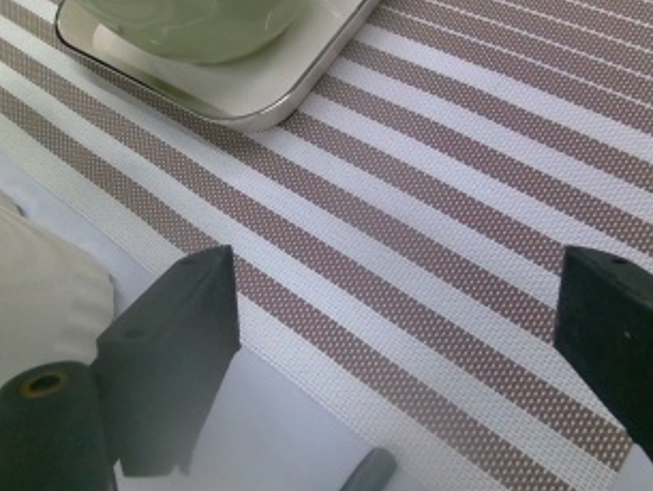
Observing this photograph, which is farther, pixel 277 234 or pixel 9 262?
pixel 277 234

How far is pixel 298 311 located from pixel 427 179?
0.236 feet

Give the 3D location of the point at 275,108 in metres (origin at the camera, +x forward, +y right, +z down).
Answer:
(0.190, -0.020, -0.056)

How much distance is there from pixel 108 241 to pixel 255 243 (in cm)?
6.8

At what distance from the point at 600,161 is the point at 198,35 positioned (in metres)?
0.163

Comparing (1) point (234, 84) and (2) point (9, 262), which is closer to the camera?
(2) point (9, 262)

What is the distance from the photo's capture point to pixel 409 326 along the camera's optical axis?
0.163 metres

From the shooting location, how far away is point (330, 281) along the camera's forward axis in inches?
6.91

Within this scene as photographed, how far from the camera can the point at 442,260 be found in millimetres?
168

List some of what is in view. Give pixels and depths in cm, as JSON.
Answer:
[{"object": "striped mat", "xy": [502, 181], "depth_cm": 17.4}]

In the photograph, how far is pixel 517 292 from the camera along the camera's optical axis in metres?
0.158

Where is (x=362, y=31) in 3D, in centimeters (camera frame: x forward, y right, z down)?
(21.8, 1.8, -10.2)

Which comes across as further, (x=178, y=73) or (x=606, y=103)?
(x=178, y=73)

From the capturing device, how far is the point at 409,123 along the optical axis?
0.635 feet

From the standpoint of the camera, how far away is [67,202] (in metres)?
0.220

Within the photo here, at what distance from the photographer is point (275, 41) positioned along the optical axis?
223mm

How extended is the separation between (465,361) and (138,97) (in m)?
0.197

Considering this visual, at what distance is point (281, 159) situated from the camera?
0.660ft
